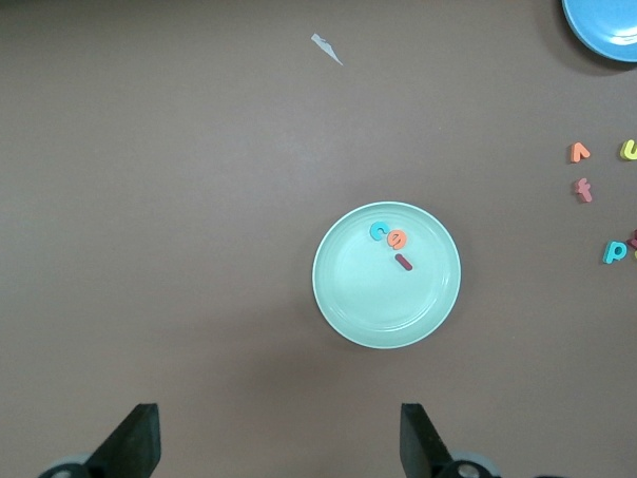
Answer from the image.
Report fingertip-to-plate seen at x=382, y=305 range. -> 0.414 m
